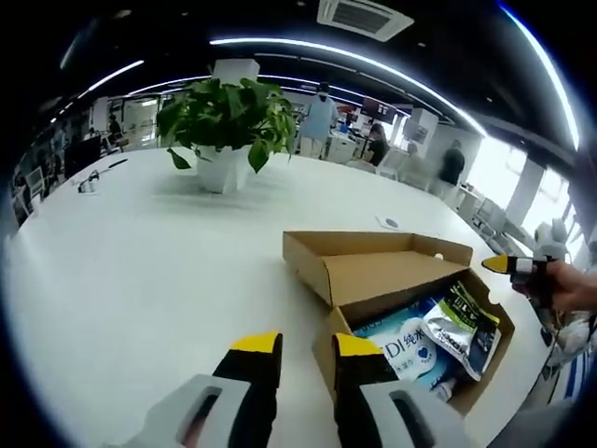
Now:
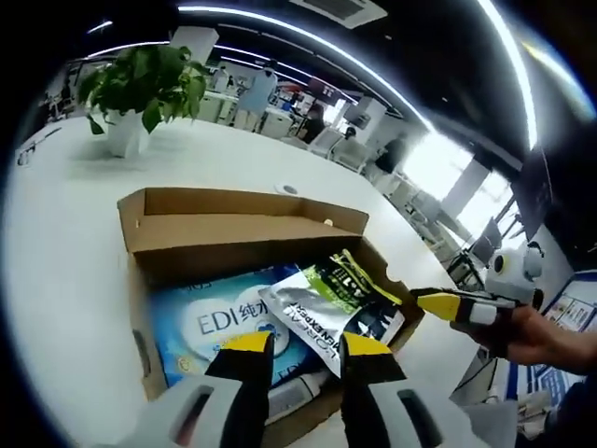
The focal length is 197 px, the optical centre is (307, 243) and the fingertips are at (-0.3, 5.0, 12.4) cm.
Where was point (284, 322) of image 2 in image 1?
[439, 344]
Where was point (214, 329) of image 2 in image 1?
[389, 357]
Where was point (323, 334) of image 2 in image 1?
[460, 350]
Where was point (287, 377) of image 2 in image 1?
[435, 385]
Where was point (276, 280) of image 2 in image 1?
[423, 313]
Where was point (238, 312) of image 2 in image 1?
[403, 341]
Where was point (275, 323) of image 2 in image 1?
[428, 346]
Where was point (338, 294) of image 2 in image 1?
[461, 318]
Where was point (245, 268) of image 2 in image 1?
[401, 305]
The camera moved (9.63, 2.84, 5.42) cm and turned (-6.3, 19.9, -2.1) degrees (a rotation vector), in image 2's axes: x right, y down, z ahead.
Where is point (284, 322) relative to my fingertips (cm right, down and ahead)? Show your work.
In image 1: (439, 344)
Lens distortion: too large to triangulate
Depth by eye ≈ 15.9 cm
Right of the camera ≈ -1.9 cm
Down from the camera ≈ 6.8 cm
From the fingertips = (right, down, depth) - fingertips = (-1.9, 6.8, 15.9) - (-0.3, 5.0, 12.4) = (-1.6, 1.8, 3.5) cm
Between the fingers? no
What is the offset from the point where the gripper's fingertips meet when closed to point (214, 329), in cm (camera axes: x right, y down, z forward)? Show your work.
In image 1: (389, 357)
Lens distortion: too large to triangulate
Depth by eye ≈ 14.2 cm
Right of the camera ≈ -7.9 cm
Down from the camera ≈ 7.4 cm
From the fingertips = (right, down, depth) - fingertips = (-7.9, 7.4, 14.2) - (-0.3, 5.0, 12.4) = (-7.6, 2.4, 1.8) cm
Between the fingers? no
